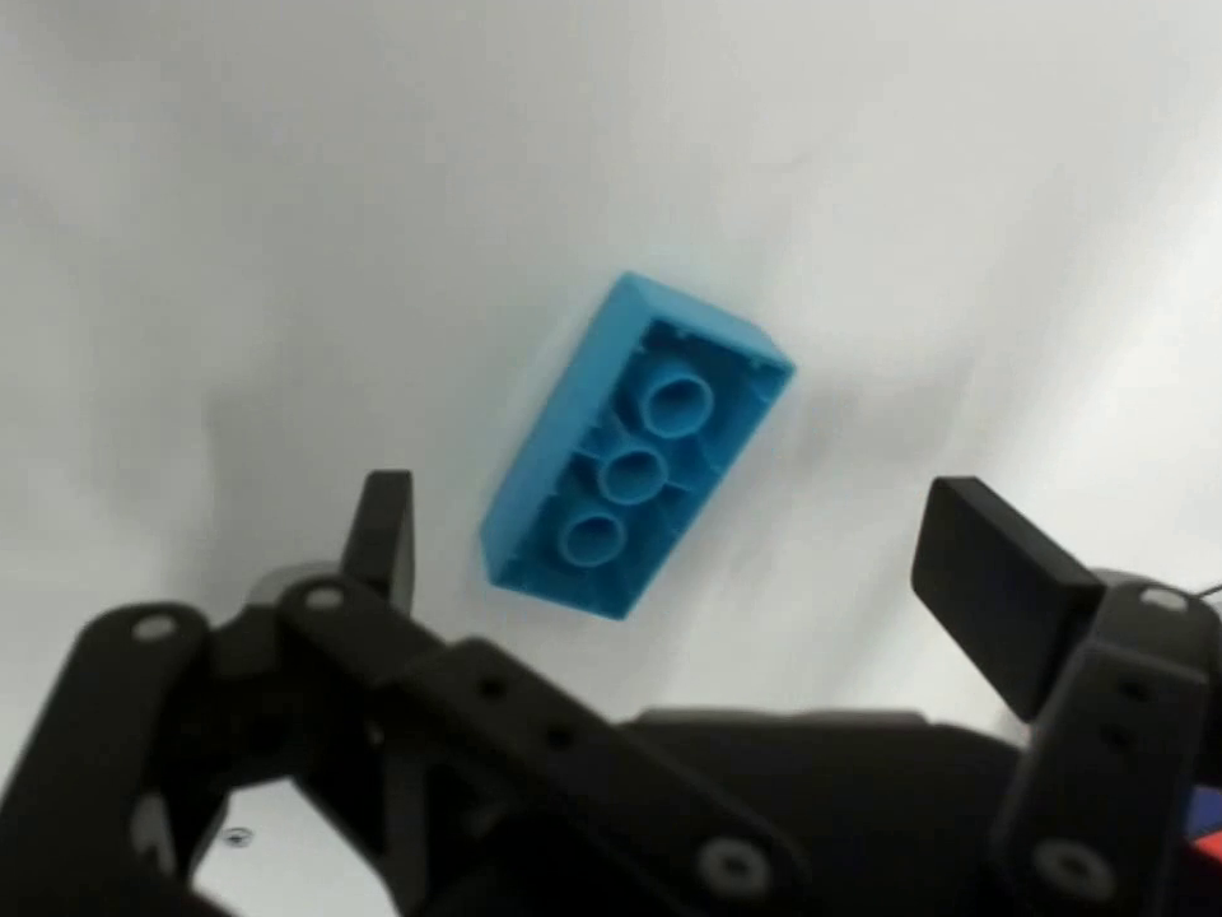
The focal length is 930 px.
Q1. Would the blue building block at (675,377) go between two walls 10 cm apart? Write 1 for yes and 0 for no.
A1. 1

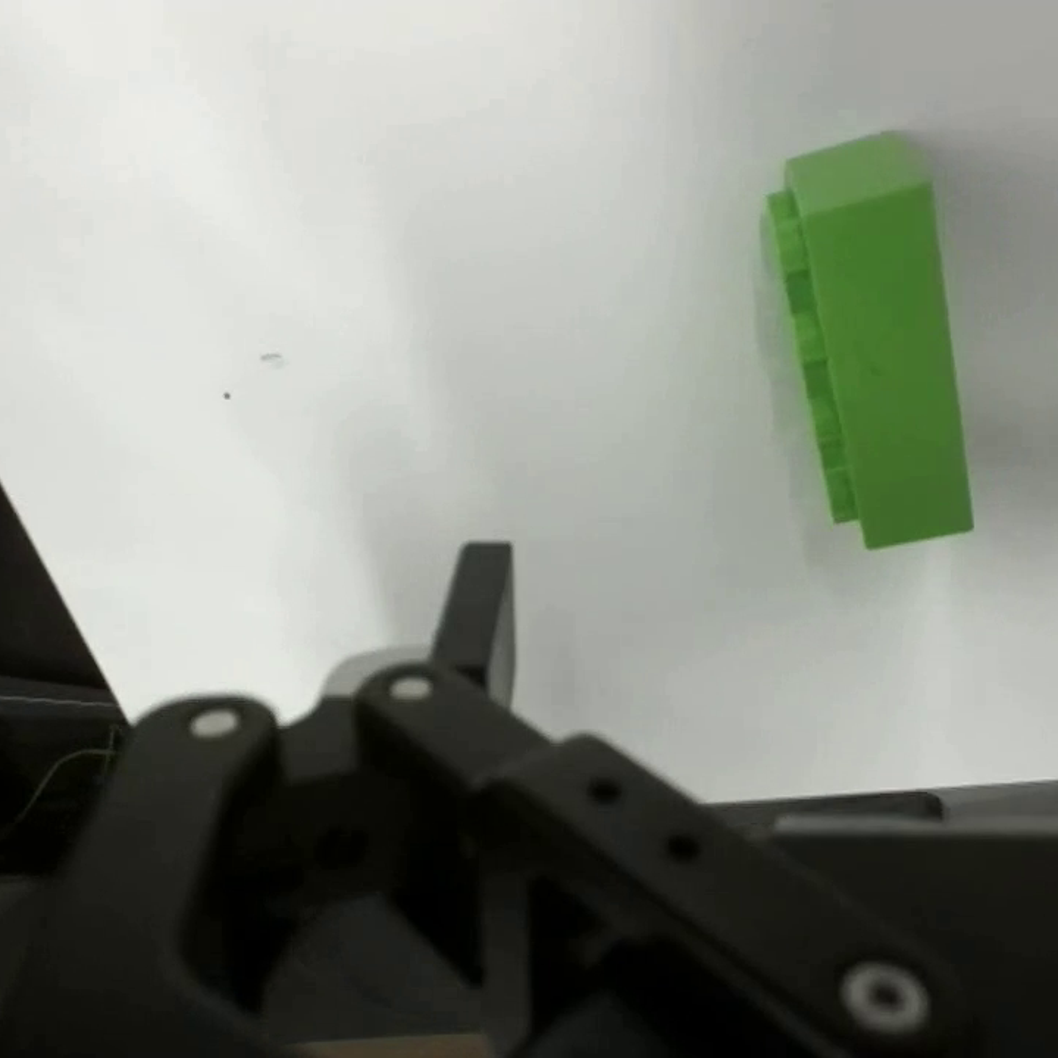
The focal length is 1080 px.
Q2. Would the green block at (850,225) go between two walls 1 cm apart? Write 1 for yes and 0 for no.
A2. 0

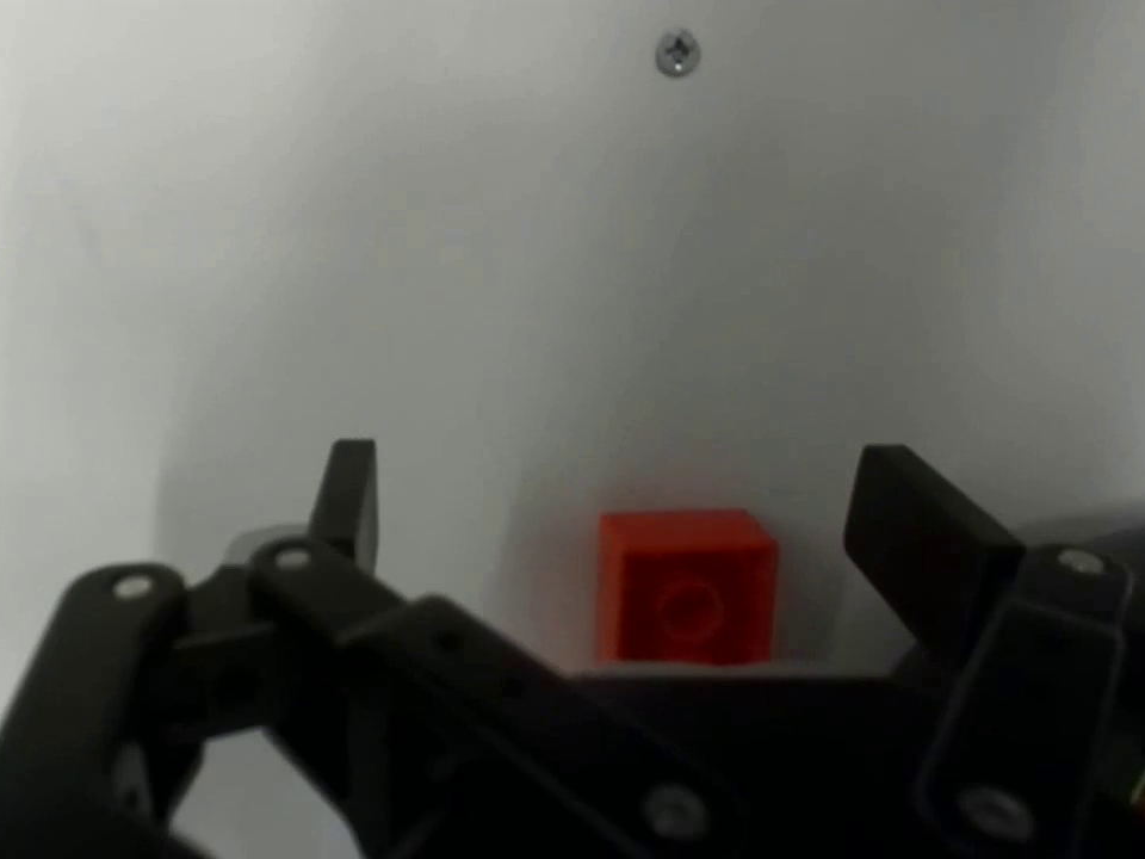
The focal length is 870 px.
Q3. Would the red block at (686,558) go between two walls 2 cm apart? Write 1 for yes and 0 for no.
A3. 0

